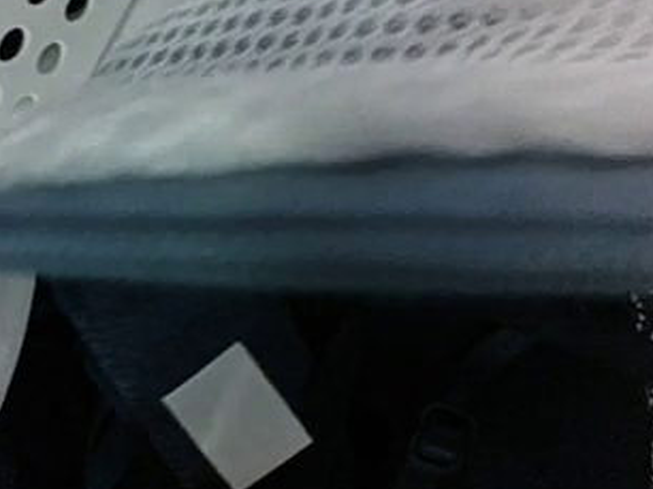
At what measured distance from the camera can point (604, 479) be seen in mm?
144

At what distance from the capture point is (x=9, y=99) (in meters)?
0.161

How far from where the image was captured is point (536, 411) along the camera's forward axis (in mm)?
144

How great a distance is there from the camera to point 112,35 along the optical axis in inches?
7.27

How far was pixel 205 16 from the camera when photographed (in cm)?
17.7

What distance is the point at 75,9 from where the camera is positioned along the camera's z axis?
0.168 m

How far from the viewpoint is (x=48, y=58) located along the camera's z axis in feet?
0.545

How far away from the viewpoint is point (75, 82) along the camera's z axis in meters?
0.182

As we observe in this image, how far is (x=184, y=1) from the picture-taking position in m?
0.182
